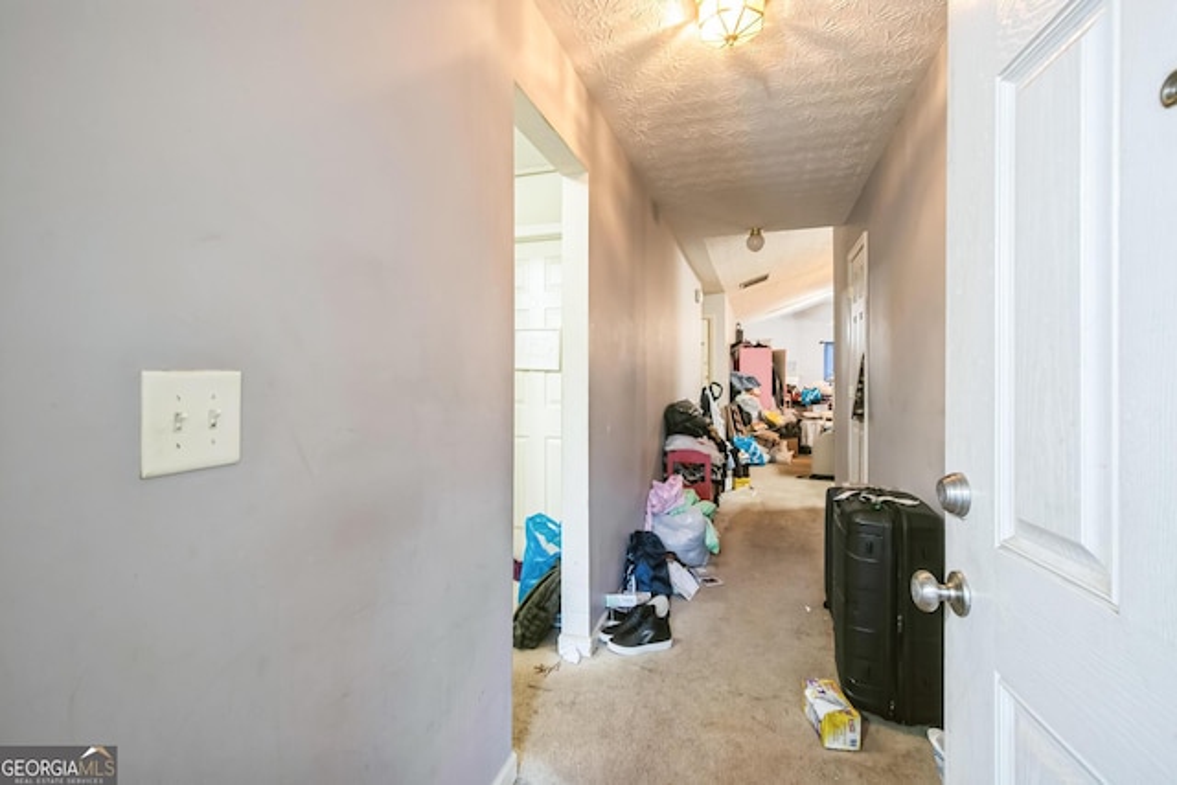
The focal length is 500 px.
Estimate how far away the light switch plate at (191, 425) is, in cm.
62.5
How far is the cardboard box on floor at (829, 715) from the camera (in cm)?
168.3
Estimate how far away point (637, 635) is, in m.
2.273
